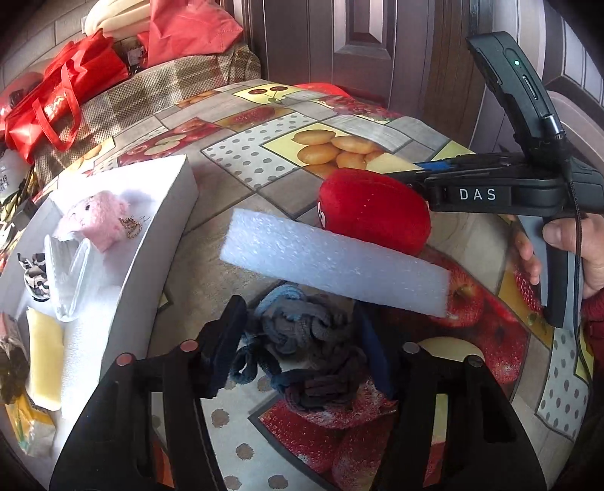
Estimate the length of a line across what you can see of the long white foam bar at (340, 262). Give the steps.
Physical span ≈ 2.5 cm
Endpoints: (333, 293), (347, 237)
Apparent span = √((347 - 333)² + (293 - 237)²) = 58 px
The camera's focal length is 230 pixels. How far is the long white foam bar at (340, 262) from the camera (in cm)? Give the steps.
Depth = focal length · physical span / apparent span = 230 · 2.5 / 58 = 9.9 cm
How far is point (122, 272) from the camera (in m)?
0.140
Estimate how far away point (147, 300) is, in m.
0.110
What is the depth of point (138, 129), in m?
0.345
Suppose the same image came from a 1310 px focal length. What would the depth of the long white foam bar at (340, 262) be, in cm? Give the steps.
Depth = focal length · physical span / apparent span = 1310 · 2.5 / 58 = 56.5 cm
